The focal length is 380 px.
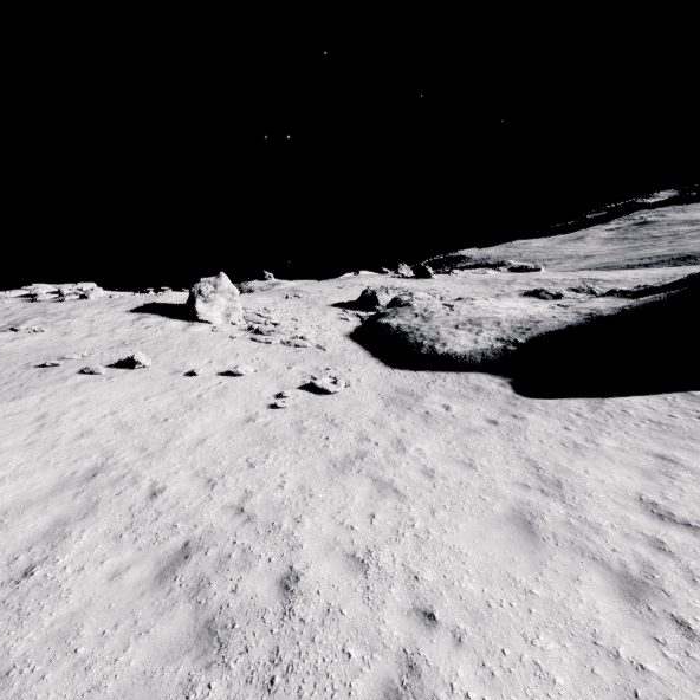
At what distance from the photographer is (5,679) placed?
454 cm

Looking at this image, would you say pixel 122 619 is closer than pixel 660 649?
No

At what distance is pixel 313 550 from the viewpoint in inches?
247

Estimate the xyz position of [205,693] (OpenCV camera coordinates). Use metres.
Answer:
(-1.55, 3.69, 4.17)

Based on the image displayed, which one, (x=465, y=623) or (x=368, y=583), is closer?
(x=465, y=623)

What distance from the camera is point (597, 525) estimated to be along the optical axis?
21.8 ft

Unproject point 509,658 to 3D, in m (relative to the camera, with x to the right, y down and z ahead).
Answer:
(1.83, 3.53, 4.34)

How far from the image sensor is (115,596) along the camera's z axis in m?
5.60

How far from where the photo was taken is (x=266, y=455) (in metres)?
9.73

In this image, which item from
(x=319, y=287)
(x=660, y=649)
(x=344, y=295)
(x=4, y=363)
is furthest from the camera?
(x=319, y=287)

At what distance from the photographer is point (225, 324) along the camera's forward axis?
23844 millimetres

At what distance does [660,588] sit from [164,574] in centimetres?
722

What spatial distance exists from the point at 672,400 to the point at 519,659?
44.7 feet

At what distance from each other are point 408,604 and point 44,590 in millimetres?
5359

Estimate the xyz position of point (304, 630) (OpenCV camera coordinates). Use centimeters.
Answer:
(-57, 352, 482)

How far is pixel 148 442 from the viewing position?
1049 cm

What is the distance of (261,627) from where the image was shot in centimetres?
492

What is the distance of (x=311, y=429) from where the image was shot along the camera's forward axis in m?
11.3

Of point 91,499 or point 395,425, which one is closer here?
point 91,499

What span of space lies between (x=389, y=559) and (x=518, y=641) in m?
2.01

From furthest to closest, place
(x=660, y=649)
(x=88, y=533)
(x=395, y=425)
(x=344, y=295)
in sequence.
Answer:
(x=344, y=295) > (x=395, y=425) > (x=88, y=533) > (x=660, y=649)

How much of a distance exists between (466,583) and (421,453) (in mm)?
4328

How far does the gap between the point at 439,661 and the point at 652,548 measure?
4.22 meters
